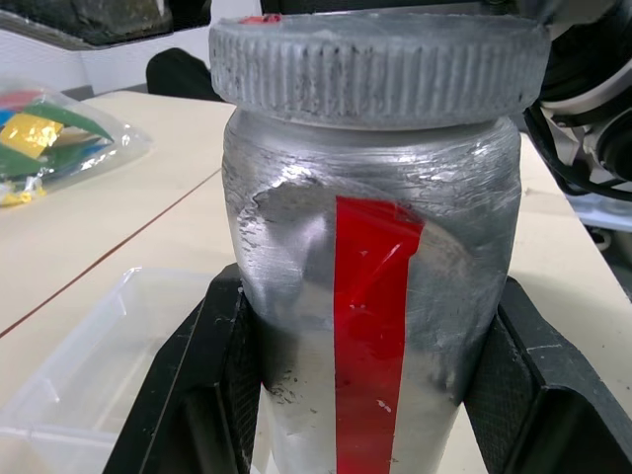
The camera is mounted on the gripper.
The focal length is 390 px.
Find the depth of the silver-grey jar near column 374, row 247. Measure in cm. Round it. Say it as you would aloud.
Six centimetres.
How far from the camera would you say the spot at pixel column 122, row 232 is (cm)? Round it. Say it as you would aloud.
Thirty-two centimetres.
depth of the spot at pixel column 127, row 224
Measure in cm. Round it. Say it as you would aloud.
Thirty-three centimetres.
